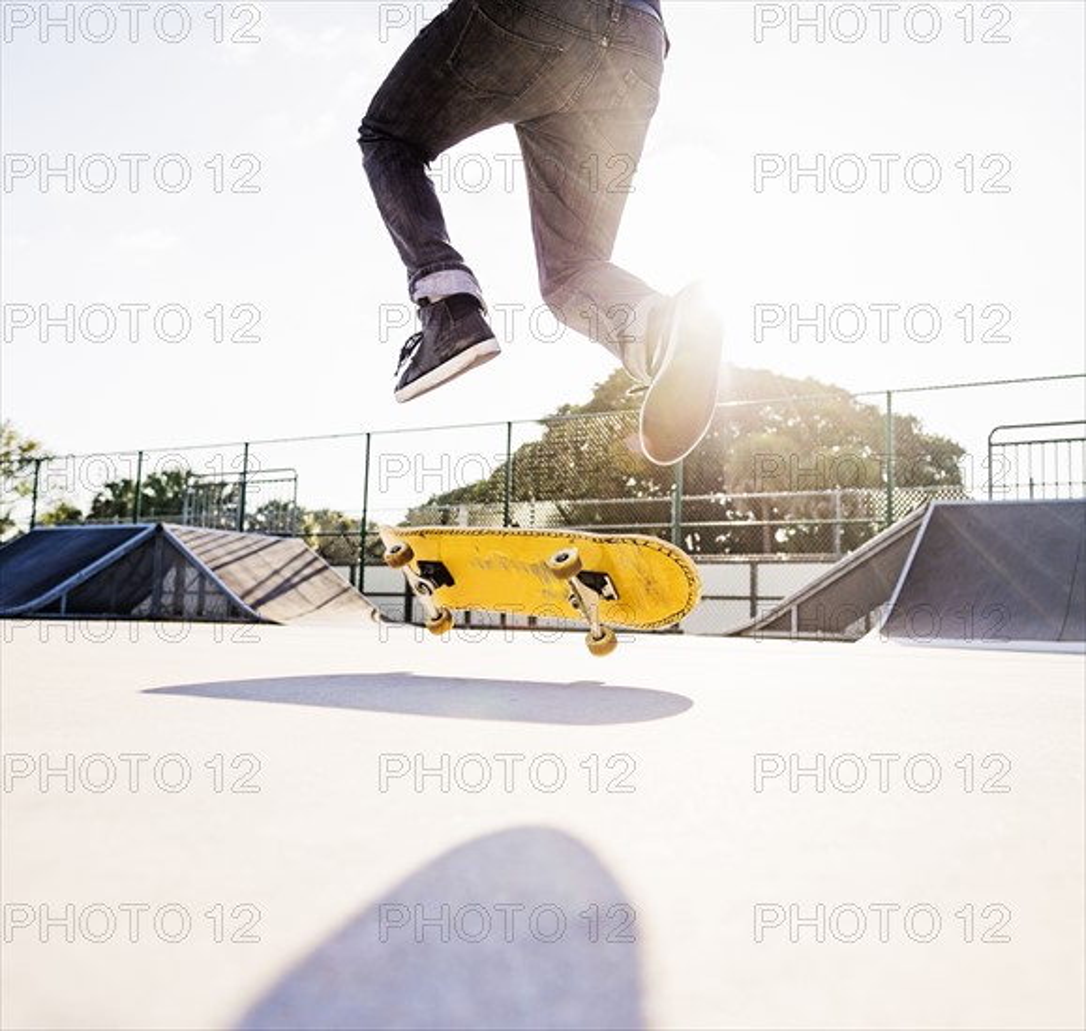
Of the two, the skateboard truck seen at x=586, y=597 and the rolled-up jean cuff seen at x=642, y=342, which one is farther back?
the skateboard truck

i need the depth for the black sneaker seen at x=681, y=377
about 1.80 m

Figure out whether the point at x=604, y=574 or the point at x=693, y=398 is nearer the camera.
the point at x=693, y=398

